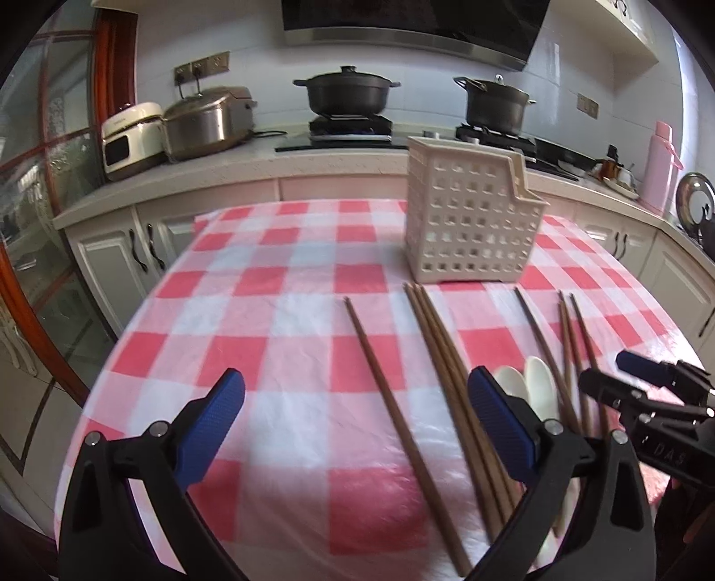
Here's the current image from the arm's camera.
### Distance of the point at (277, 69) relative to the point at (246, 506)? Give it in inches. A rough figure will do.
Roughly 47 in.

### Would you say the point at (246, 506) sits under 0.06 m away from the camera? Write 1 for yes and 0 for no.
0

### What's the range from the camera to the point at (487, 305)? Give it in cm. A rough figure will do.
Somewhere near 27 cm.

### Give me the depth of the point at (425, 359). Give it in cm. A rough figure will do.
Close to 22 cm.

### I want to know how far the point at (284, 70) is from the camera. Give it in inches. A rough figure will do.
The depth is 30 in.

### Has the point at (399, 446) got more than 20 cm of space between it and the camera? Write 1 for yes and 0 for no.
0

